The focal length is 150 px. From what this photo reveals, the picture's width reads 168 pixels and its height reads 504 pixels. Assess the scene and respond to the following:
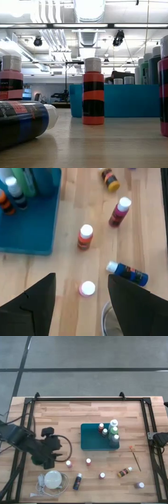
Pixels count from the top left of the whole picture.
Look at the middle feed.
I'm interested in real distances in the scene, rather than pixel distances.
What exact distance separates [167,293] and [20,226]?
43.8 cm

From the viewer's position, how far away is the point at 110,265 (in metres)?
0.387

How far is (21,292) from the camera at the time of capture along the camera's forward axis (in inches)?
14.67

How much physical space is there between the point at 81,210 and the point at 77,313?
291mm

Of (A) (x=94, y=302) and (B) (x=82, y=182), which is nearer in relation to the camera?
(A) (x=94, y=302)

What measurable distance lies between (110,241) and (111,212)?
0.303ft

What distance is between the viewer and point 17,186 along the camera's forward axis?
360 millimetres

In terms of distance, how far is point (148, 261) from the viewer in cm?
42.8

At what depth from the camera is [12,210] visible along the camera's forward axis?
42.2cm

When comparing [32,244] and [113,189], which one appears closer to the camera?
[32,244]

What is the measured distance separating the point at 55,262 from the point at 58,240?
66 millimetres

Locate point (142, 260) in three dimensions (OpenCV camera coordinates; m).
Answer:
(0.159, 0.022, 0.428)

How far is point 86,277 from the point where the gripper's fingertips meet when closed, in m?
0.294

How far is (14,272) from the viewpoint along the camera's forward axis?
0.386 metres

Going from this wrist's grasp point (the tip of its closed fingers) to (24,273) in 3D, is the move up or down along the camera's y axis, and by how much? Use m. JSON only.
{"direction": "down", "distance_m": 0.036}

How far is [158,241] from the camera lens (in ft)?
1.472

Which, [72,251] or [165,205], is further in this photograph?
[165,205]

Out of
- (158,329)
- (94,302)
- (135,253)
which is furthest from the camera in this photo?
(135,253)

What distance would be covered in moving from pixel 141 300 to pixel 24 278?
1.203 ft

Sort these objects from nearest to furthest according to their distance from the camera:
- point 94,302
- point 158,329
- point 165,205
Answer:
point 158,329, point 94,302, point 165,205

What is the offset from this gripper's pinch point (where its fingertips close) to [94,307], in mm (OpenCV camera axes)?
(26, 119, 269)

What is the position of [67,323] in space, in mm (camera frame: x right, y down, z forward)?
(-41, 173, 362)

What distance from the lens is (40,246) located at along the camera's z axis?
412 mm

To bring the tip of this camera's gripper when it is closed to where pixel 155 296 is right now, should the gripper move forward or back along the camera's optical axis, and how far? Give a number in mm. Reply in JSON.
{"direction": "back", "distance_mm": 35}

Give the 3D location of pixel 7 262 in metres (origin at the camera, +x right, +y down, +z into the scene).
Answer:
(-0.208, 0.029, 0.392)

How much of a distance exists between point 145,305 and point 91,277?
0.338 m

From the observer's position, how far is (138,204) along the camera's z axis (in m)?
0.481
